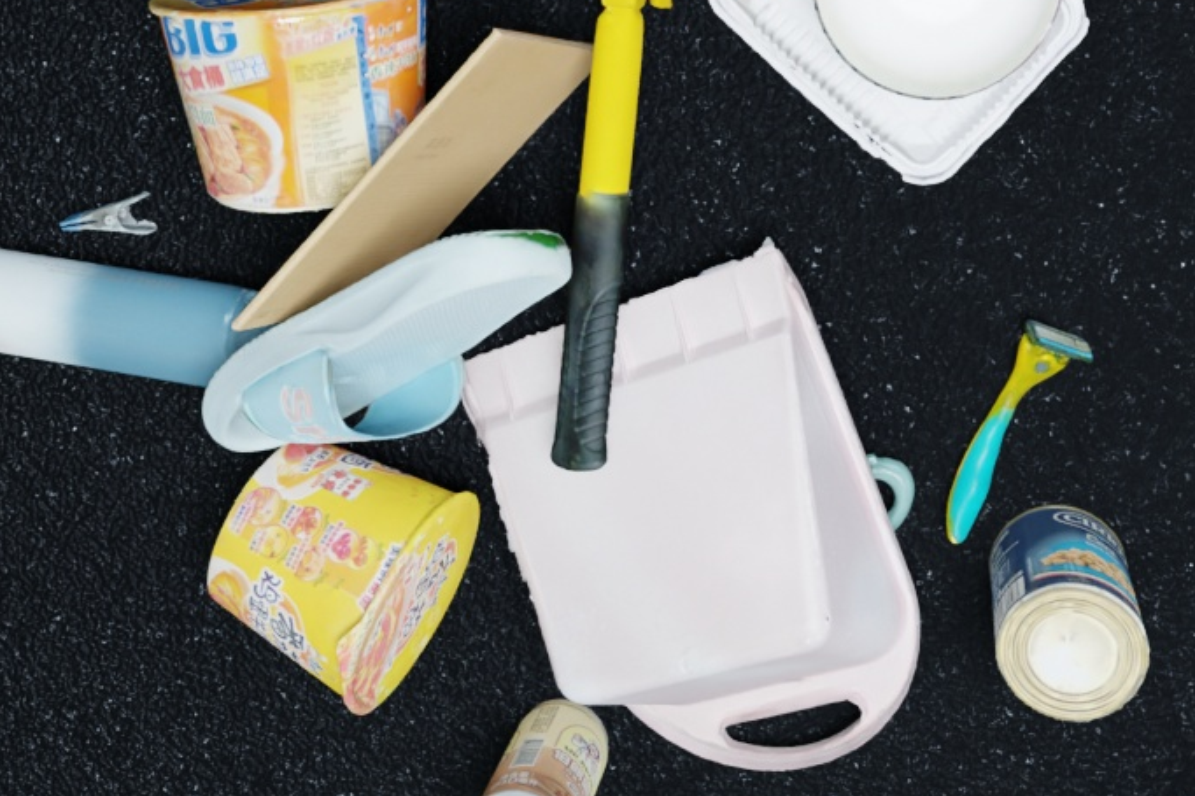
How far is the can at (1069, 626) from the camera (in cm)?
85.3
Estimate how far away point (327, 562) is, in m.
0.874
